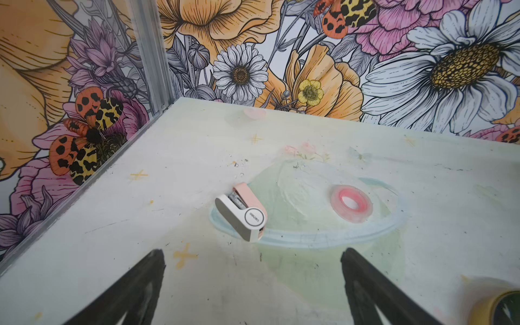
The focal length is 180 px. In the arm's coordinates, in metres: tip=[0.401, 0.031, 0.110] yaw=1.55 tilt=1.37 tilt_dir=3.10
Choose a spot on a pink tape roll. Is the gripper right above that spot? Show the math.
Pink tape roll: at (351, 206)
Where the gripper would land: (243, 318)
Gap right in the picture ≈ 0.143 m
Gap up in the picture ≈ 0.111 m
Picture right, in the arm's axes = (cos(yaw), sin(yaw)) = (cos(1.55), sin(1.55)) = (0.021, 1.000)
Picture up, in the arm's axes = (-sin(yaw), cos(yaw)) = (-1.000, 0.021)
Move = gap right · picture right + gap up · picture up = 0.143 · (0.021, 1.000) + 0.111 · (-1.000, 0.021) = (-0.108, 0.145) m
Goal = tip + move = (0.401, 0.031) + (-0.108, 0.145) = (0.293, 0.176) m
Length of the move = √((-0.108)² + 0.145²) = 0.181 m
Lined up (within 0.02 m)? 0.181 ≥ 0.02, so no
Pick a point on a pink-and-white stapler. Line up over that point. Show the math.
Pink-and-white stapler: at (241, 215)
Where the gripper would land: (243, 318)
Gap right in the picture ≈ -0.006 m
Gap up in the picture ≈ 0.075 m
Picture right, in the arm's axes = (cos(yaw), sin(yaw)) = (cos(1.55), sin(1.55)) = (0.021, 1.000)
Picture up, in the arm's axes = (-sin(yaw), cos(yaw)) = (-1.000, 0.021)
Move = gap right · picture right + gap up · picture up = -0.006 · (0.021, 1.000) + 0.075 · (-1.000, 0.021) = (-0.075, -0.004) m
Goal = tip + move = (0.401, 0.031) + (-0.075, -0.004) = (0.326, 0.027) m
Length of the move = √((-0.075)² + (-0.004)²) = 0.075 m
Lined up to begin with (within 0.02 m)? 0.075 ≥ 0.02, so no
